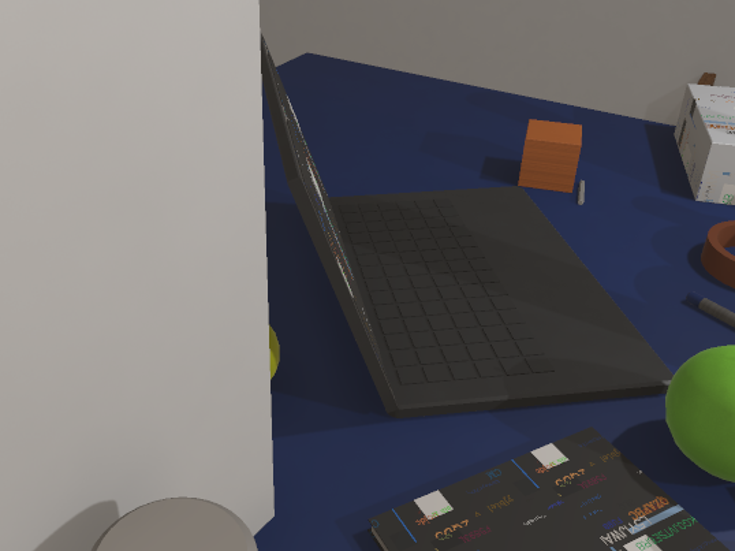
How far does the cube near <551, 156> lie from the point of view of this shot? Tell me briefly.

The depth is 812mm.

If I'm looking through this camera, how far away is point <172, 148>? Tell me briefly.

289mm from the camera.

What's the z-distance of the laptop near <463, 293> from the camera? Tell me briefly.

The laptop near <463, 293> sits about 643mm away.

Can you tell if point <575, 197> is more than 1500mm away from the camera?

No.

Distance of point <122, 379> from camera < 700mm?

Yes.

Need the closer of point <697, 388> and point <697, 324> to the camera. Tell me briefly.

Point <697, 388>.

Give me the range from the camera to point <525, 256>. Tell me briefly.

I'd estimate 697mm.

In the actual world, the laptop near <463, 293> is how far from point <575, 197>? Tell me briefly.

I get 244mm.

